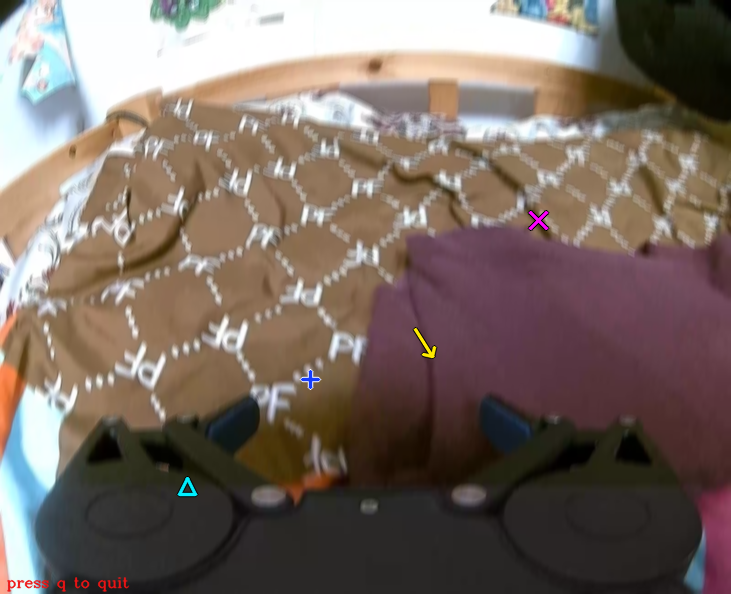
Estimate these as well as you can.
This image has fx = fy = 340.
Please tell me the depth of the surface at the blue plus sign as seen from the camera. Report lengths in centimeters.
23.1 centimeters
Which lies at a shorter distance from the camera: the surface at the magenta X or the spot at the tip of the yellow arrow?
the spot at the tip of the yellow arrow
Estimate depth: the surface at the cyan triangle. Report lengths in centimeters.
5.7 centimeters
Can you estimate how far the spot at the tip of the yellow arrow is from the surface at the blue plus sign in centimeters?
8.4 centimeters
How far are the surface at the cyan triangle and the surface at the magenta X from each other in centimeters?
37.3 centimeters
